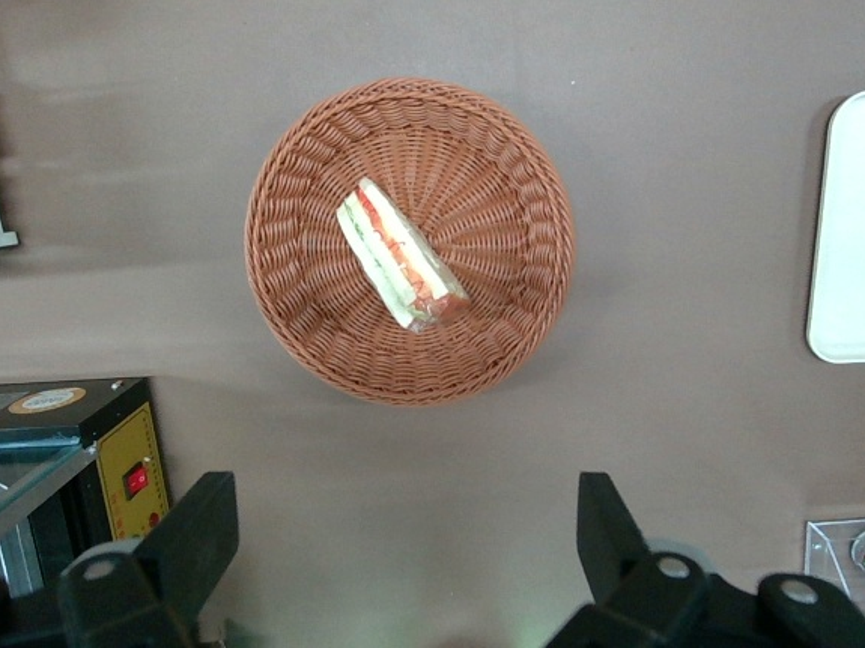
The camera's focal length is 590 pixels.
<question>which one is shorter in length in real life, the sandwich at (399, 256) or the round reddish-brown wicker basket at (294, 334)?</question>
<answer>the sandwich</answer>
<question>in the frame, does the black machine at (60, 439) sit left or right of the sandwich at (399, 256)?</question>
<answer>left</answer>
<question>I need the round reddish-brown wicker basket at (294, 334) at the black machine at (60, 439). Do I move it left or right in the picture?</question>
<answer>left</answer>
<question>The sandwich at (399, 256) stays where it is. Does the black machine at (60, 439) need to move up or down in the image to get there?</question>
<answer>up</answer>
